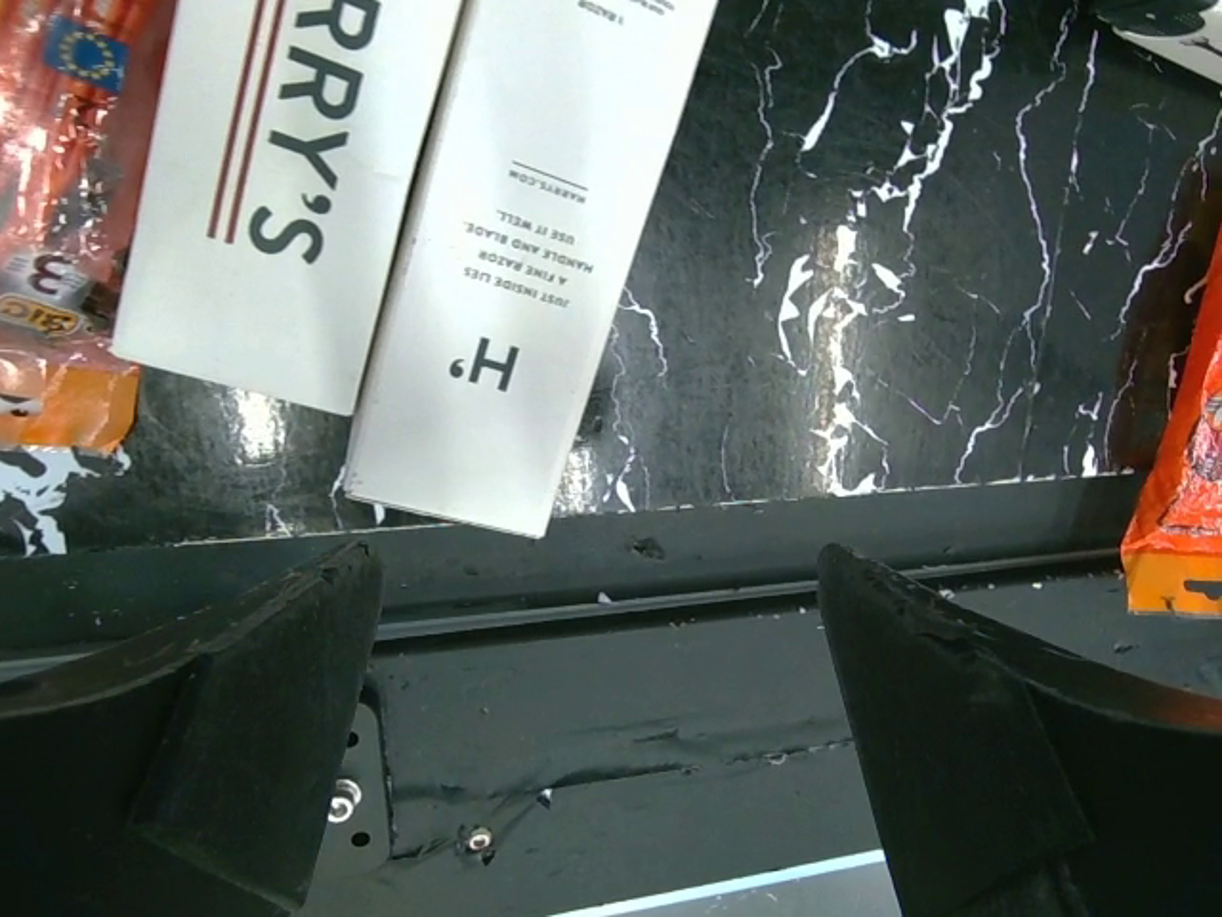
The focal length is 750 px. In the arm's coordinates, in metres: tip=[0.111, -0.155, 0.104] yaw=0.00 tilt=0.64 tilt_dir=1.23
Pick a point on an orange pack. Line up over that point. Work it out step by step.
Orange pack: pixel (1173, 539)
Spot straight below the gripper: (552, 475)
Offset right in the picture ≈ 0.253 m
Offset up in the picture ≈ -0.045 m
Picture right, in the arm's axes = (cos(yaw), sin(yaw)) = (cos(0.00), sin(0.00)) = (1.000, 0.000)
Picture up, in the arm's axes = (-sin(yaw), cos(yaw)) = (0.000, 1.000)
Move = offset right · picture right + offset up · picture up = 0.253 · (1.000, 0.000) + (-0.045) · (0.000, 1.000) = (0.253, -0.045) m
New position = tip + move = (0.111, -0.155) + (0.253, -0.045) = (0.364, -0.200) m
Distance to move = √(0.253² + (-0.045)²) = 0.257 m
Lined up before moving (within 0.02 m)? 0.257 ≥ 0.02, so no
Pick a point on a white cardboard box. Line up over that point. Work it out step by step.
White cardboard box: pixel (294, 109)
Spot straight below the gripper: (552, 475)
Offset right in the picture ≈ -0.059 m
Offset up in the picture ≈ 0.091 m
Picture right, in the arm's axes = (cos(yaw), sin(yaw)) = (cos(0.00), sin(0.00)) = (1.000, 0.000)
Picture up, in the arm's axes = (-sin(yaw), cos(yaw)) = (0.000, 1.000)
Move = offset right · picture right + offset up · picture up = -0.059 · (1.000, 0.000) + 0.091 · (0.000, 1.000) = (-0.059, 0.091) m
New position = tip + move = (0.111, -0.155) + (-0.059, 0.091) = (0.052, -0.064) m
Distance to move = √((-0.059)² + 0.091²) = 0.108 m
Lined up before moving (within 0.02 m)? 0.108 ≥ 0.02, so no
